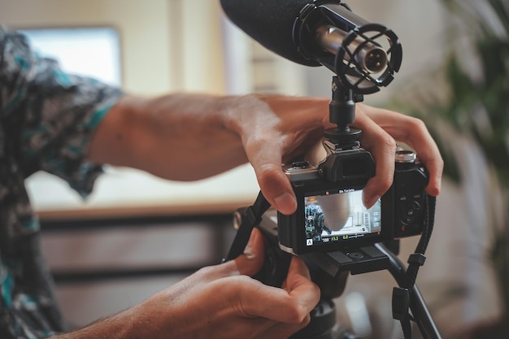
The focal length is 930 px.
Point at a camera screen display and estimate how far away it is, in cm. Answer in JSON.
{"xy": [340, 217], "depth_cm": 75.5}
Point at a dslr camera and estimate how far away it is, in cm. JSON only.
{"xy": [345, 206], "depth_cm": 75.4}
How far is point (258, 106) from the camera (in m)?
0.89
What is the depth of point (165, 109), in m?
1.12
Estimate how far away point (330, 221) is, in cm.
75.2
